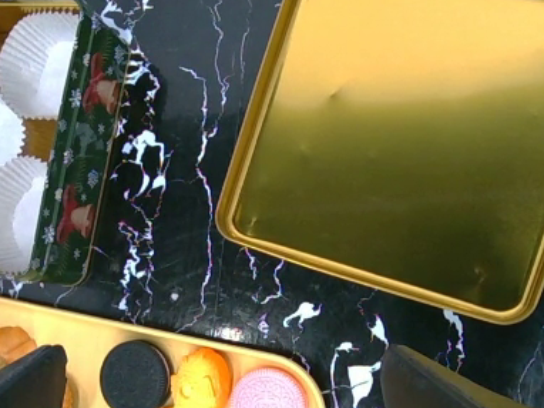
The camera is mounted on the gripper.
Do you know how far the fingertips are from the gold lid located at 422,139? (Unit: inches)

about 8in

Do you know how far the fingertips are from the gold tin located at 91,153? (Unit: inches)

about 9in

